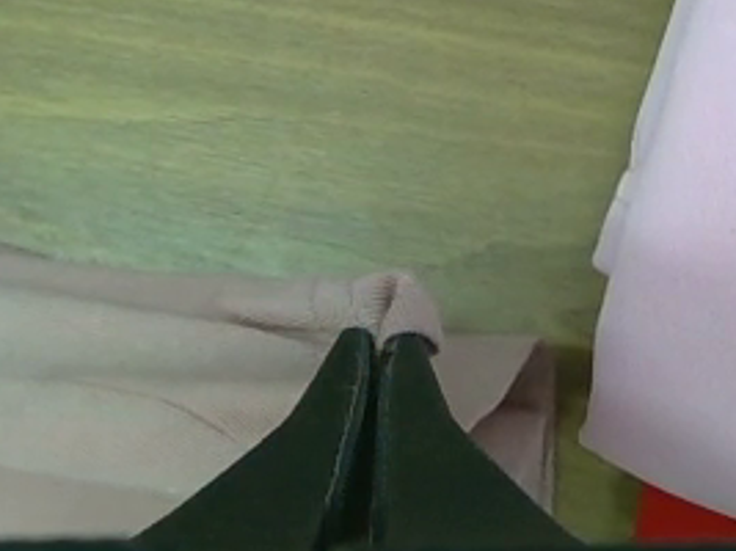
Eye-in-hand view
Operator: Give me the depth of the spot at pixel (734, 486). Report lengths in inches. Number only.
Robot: 6.8
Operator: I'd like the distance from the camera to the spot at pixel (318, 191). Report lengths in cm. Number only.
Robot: 23.9
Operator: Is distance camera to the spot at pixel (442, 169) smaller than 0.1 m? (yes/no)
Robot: No
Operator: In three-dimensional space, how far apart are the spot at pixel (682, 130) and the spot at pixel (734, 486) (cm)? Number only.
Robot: 5.8
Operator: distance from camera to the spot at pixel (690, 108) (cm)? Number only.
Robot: 17.3
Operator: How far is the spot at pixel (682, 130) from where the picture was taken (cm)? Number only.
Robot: 17.3
